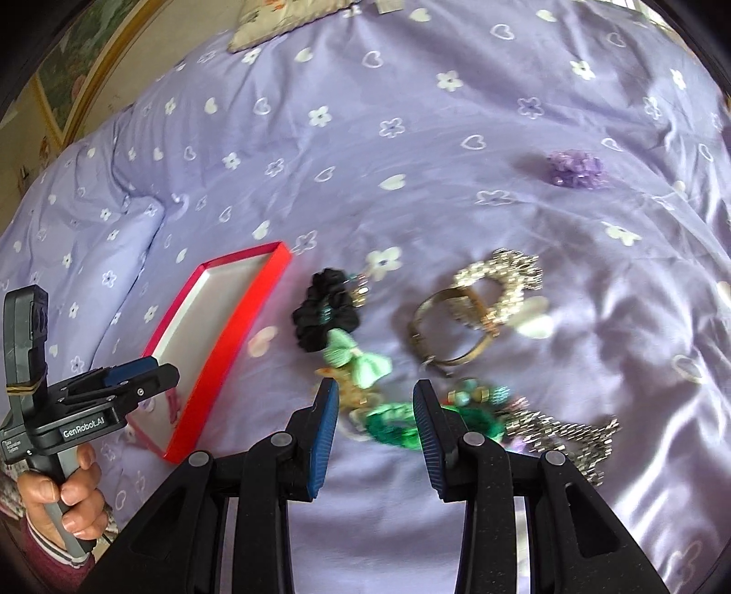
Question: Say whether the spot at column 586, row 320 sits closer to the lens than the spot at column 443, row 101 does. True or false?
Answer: true

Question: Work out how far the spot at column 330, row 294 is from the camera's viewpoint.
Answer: Somewhere near 24.5 cm.

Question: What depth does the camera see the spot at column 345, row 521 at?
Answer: 13.1 cm from the camera.

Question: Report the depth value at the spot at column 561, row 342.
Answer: Looks like 16.2 cm.

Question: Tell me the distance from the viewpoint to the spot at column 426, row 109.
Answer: Its depth is about 38.3 cm.

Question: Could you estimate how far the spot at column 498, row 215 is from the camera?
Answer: That's 25.0 cm.

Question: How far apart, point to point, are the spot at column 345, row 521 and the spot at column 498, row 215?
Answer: Just about 28.7 cm.

